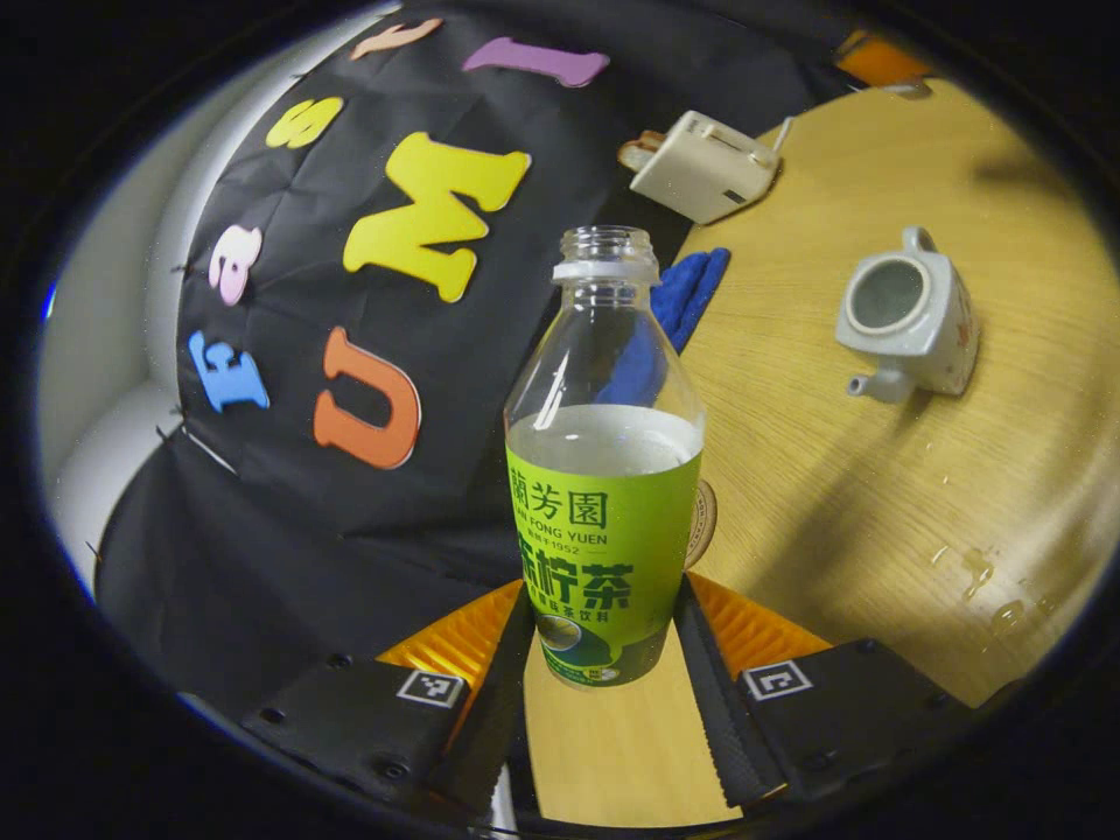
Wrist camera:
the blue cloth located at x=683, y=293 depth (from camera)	42.5 centimetres
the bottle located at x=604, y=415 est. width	5.0 centimetres
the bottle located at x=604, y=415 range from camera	8.7 centimetres
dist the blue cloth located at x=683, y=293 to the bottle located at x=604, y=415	39.9 centimetres
